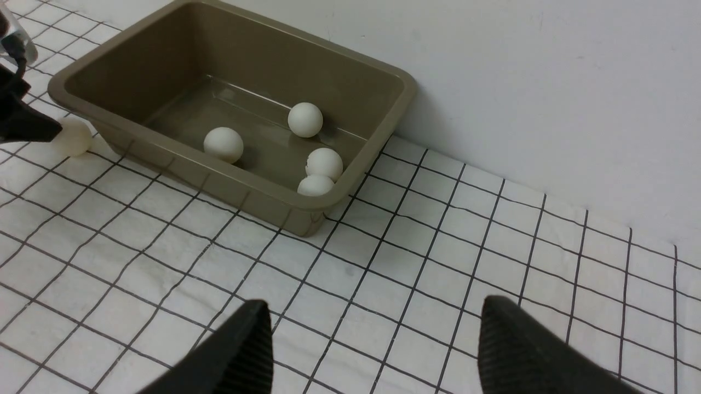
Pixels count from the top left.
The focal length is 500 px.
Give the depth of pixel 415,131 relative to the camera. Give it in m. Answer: approx. 0.591 metres
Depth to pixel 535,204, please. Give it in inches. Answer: approx. 21.9 inches
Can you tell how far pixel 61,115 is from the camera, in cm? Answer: approx. 56.0 centimetres
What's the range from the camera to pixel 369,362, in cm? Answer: approx. 41.4 centimetres
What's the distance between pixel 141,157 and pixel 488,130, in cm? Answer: approx. 36.6 centimetres
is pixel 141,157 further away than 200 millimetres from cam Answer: yes
